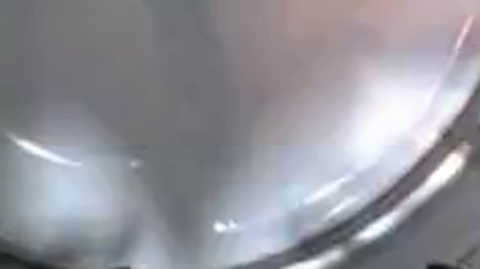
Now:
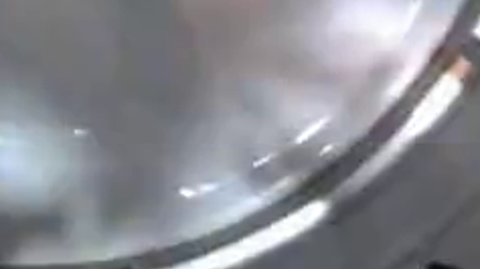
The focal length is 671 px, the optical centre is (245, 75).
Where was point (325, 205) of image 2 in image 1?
[339, 251]
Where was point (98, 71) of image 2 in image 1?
[156, 113]
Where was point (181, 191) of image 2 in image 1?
[215, 226]
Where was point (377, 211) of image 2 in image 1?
[380, 264]
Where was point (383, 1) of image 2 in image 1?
[403, 83]
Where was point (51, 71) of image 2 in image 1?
[118, 108]
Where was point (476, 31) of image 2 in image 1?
out of view
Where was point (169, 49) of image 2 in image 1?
[217, 102]
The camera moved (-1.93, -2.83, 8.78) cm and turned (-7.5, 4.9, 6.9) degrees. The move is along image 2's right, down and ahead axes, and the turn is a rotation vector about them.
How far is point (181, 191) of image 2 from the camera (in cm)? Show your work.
Match in image 1: (215, 226)
Lens distortion: small
Without the rotation = (215, 226) rotated by (7.5, -4.9, -6.9) degrees = (171, 143)
Shift in y = 143 - 191 = -48 px
Pixels from centre = 143 - 75 = 68 px
Depth = (focal length * move down - pixels from centre * move ahead) / shift = (671 * (-2.83) - 68 * 8.78) / (-48) = (-1898.93 - 597.04) / (-48) = -2495.97 / (-48) = 52.0 cm
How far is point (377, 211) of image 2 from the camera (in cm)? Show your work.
Match in image 1: (380, 264)
Lens distortion: small
Without the rotation = (380, 264) rotated by (7.5, -4.9, -6.9) degrees = (334, 157)
Shift in y = 157 - 211 = -54 px
Pixels from centre = 157 - 75 = 82 px
Depth = (focal length * move down - pixels from centre * move ahead) / shift = (671 * (-2.83) - 82 * 8.78) / (-54) = (-1898.93 - 719.96) / (-54) = -2618.89 / (-54) = 48.5 cm
